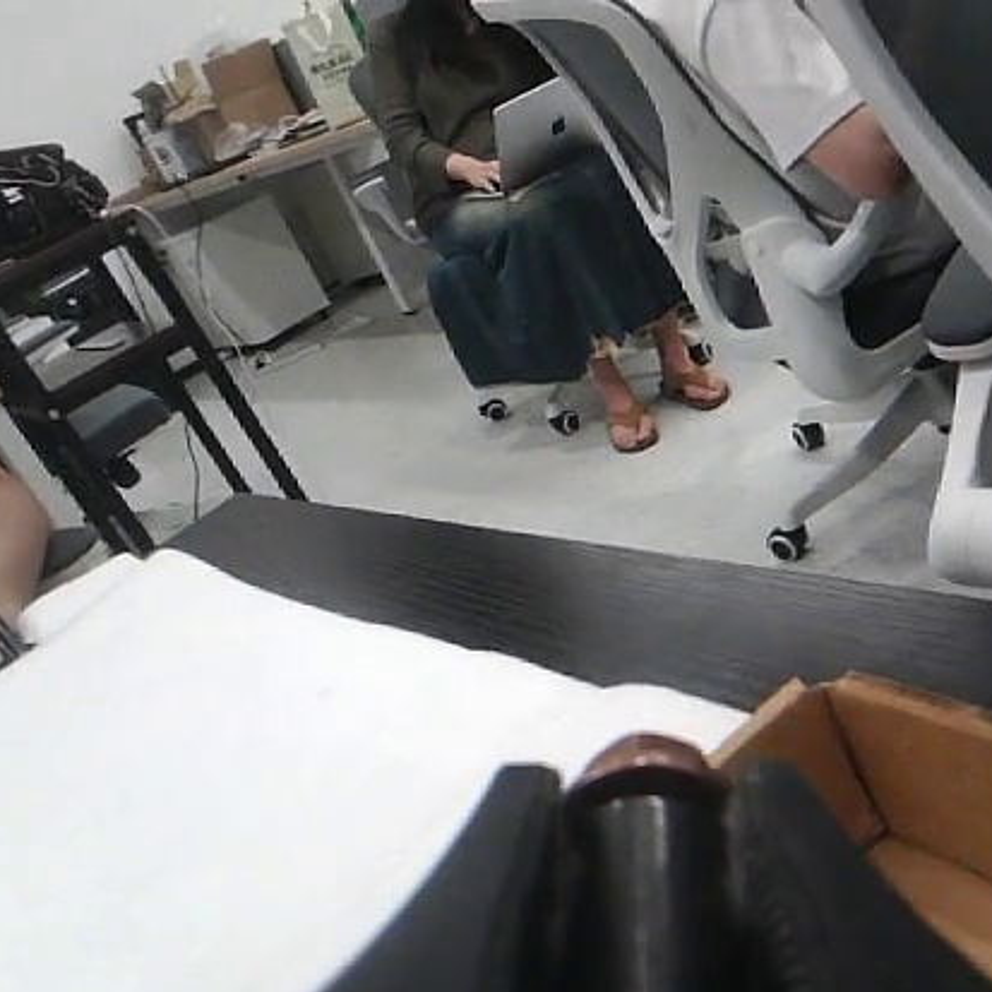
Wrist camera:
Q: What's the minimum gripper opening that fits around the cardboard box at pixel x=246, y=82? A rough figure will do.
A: 29 cm.
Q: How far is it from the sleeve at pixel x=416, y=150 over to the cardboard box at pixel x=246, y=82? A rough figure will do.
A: 251 cm.
